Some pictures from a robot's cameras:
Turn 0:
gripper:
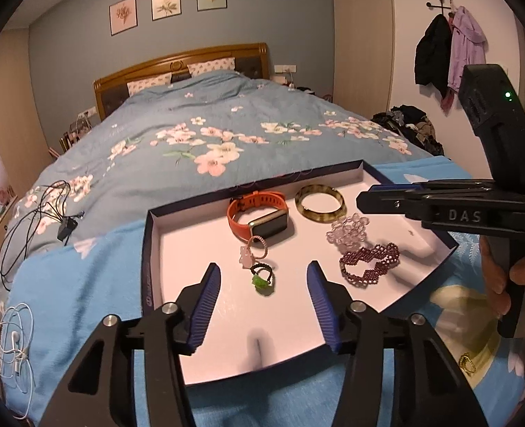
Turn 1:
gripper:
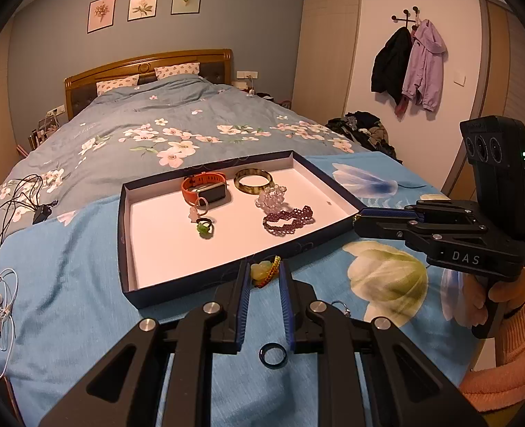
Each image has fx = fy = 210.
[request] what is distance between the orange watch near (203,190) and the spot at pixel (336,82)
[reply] 214.4 cm
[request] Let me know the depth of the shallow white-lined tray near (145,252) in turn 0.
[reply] 17.6 cm
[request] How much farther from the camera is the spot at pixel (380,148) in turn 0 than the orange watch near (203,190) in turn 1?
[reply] 31.1 cm
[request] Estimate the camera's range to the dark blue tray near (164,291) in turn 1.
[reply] 16.2 cm
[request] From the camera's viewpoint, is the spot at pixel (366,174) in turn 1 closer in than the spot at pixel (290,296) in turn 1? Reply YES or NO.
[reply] NO
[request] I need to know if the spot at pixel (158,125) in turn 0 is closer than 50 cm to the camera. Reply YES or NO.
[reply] NO
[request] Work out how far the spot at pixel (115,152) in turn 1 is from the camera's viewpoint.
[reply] 48.0 cm
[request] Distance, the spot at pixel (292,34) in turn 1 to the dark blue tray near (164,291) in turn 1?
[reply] 283.1 cm
